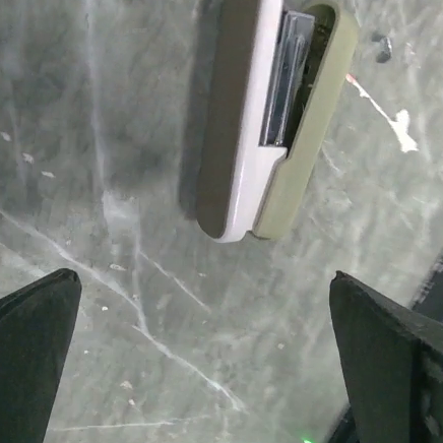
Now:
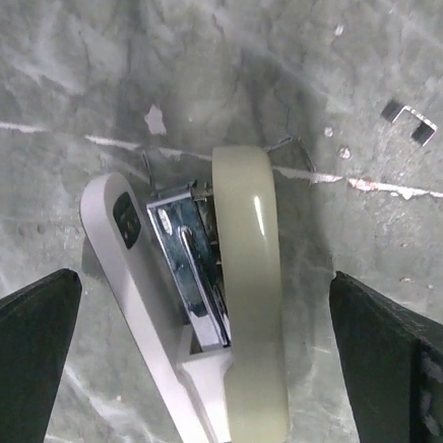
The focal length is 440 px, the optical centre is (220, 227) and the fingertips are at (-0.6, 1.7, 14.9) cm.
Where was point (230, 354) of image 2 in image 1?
[285, 153]
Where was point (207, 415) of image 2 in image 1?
[250, 201]
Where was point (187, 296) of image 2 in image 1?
[275, 95]
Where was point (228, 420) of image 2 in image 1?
[259, 205]
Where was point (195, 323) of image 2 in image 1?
[270, 120]
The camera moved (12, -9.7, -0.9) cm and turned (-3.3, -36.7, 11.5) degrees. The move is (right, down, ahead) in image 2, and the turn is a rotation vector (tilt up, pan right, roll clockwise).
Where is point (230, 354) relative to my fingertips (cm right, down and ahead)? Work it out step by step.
In image 1: (285, 153)
Lens distortion: small
Without the rotation = (285, 153) rotated by (3.3, 36.7, -11.5) degrees = (632, 39)
Parallax in x = 632 - 230 = 402 px
Pixels from centre = 632 - 220 = 412 px
Depth = (focal length * move right - pixels from centre * move ahead) / parallax = (440 * 12 - 412 * (-0.9)) / 402 = (5280 - (-370.8)) / 402 = 5650.8 / 402 = 14.1 cm
Right of the camera = (x - centre x) * depth / focal length = (230 - 220) * 14.1 / 440 = 0.3 cm
Down from the camera = (y - centre y) * depth / focal length = (354 - 227) * 14.1 / 440 = 4.1 cm
Offset = (right, down, depth) - fingertips = (0.3, 4.1, 14.1) - (-0.6, 1.7, 14.9) = (0.9, 2.4, -0.8) cm
Between the fingers? yes
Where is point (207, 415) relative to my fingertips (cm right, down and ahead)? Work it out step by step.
In image 1: (250, 201)
Lens distortion: small
Without the rotation = (250, 201) rotated by (3.3, 36.7, -11.5) degrees = (584, 120)
Parallax in x = 584 - 207 = 377 px
Pixels from centre = 584 - 220 = 364 px
Depth = (focal length * move right - pixels from centre * move ahead) / parallax = (440 * 12 - 364 * (-0.9)) / 377 = (5280 - (-327.6)) / 377 = 5607.6 / 377 = 14.9 cm
Right of the camera = (x - centre x) * depth / focal length = (207 - 220) * 14.9 / 440 = -0.4 cm
Down from the camera = (y - centre y) * depth / focal length = (415 - 227) * 14.9 / 440 = 6.4 cm
Offset = (right, down, depth) - fingertips = (-0.4, 6.4, 14.9) - (-0.6, 1.7, 14.9) = (0.2, 4.7, 0.0) cm
Between the fingers? no
